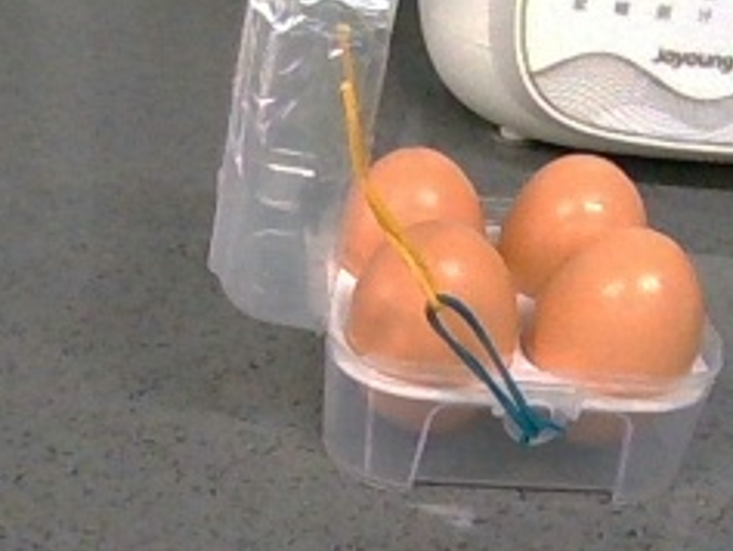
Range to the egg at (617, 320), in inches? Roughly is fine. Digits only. 12
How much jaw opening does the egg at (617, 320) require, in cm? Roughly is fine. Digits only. 4
